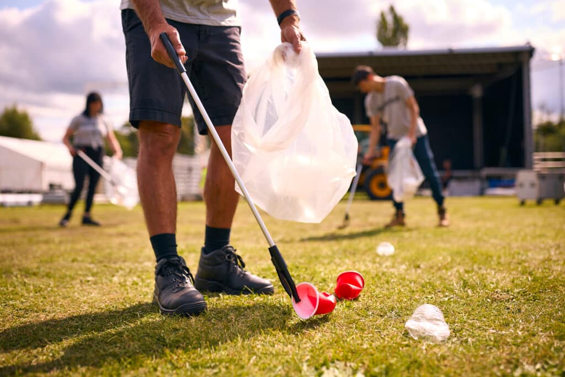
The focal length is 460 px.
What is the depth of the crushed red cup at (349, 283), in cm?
197.9
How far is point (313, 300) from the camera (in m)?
1.668
